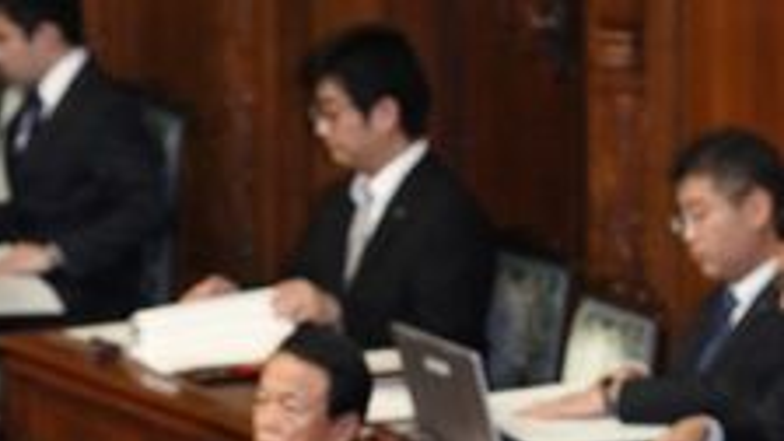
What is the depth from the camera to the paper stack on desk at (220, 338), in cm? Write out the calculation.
Edges: (127, 345), (292, 325)
Physical size parallel to the image plane ≈ 34.3 cm
Size in the image = √((292 - 127)² + (345 - 325)²) = 166 px
Focal length ≈ 10300 px
Depth = focal length × physical size / size in the image = 10300 × 34.3 / 166 = 2128.3 cm
